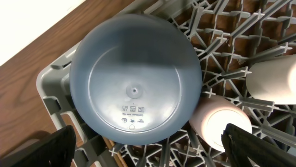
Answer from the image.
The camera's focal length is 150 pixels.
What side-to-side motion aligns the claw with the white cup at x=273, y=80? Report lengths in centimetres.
16.3 centimetres right
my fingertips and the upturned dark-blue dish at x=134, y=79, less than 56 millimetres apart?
no
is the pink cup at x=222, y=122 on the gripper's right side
yes
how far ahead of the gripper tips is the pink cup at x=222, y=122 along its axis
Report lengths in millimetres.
roughly 70 millimetres
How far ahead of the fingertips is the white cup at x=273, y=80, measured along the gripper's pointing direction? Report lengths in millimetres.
roughly 105 millimetres
